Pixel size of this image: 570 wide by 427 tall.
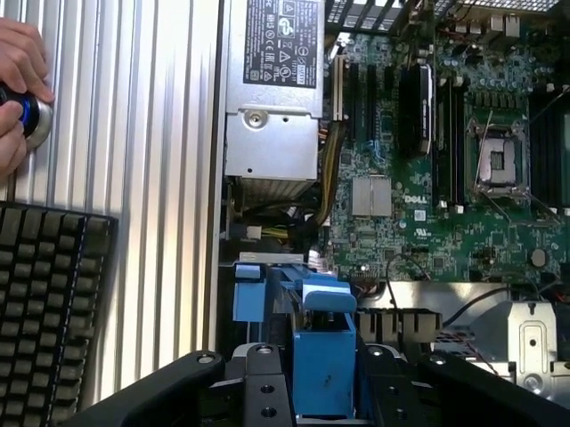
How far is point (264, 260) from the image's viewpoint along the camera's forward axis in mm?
243

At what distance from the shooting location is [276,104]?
0.240 metres

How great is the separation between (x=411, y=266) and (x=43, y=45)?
1.577 feet

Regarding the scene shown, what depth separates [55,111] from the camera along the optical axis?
38.9 centimetres

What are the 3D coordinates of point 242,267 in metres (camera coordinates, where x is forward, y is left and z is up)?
(0.239, 0.028, -0.034)

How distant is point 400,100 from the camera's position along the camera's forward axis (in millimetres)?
392

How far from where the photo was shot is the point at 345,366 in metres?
0.111

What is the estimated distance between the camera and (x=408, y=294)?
39.7 cm

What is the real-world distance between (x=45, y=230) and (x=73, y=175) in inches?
2.85

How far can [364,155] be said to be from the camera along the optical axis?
0.397 metres

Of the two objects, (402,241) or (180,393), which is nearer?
(180,393)

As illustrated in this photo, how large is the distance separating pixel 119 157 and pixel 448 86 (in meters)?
0.381

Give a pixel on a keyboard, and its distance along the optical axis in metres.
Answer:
(44, 311), 0.342 metres

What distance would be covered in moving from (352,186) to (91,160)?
0.958ft

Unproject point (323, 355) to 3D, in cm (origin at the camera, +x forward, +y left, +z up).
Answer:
(11.1, -1.3, -4.4)

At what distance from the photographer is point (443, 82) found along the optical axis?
393 mm

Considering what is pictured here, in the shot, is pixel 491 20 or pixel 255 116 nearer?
pixel 255 116

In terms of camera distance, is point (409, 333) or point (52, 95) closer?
point (409, 333)
